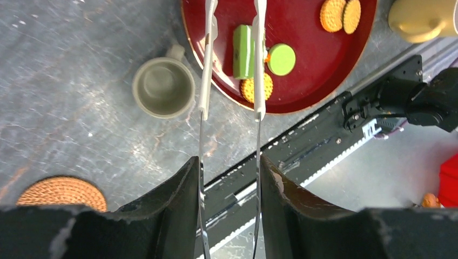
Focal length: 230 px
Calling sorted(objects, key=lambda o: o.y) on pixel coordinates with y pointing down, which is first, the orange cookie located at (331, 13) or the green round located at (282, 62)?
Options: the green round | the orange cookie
the orange cookie
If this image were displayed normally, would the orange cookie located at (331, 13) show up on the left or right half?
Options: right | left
right
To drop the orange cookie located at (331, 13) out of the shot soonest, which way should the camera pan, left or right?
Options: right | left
left
